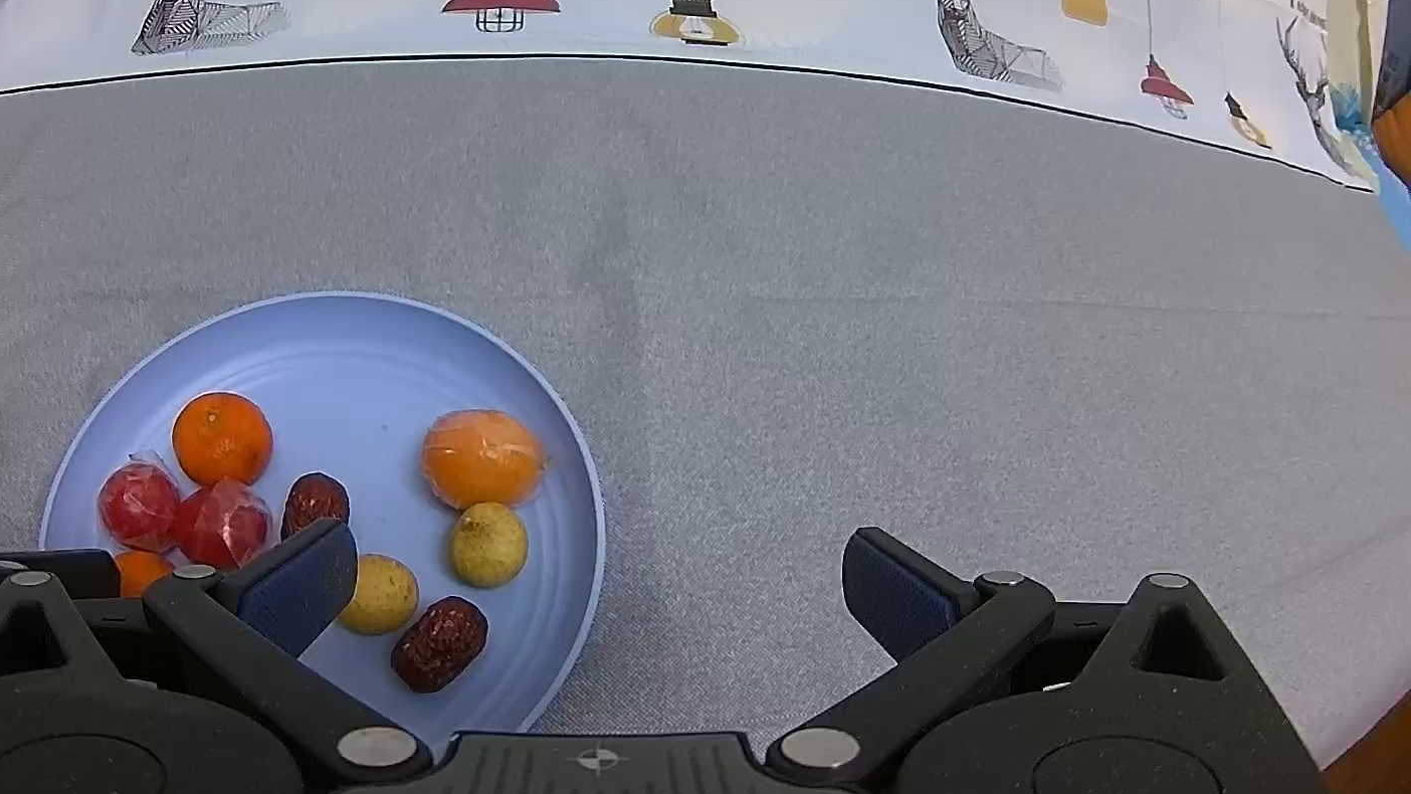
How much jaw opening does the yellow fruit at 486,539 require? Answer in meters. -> 0.025
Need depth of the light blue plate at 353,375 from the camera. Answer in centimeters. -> 28.3
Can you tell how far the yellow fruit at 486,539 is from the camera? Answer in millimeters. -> 228
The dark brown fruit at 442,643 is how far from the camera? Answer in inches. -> 8.2
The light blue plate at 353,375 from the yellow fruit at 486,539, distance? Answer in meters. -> 0.096
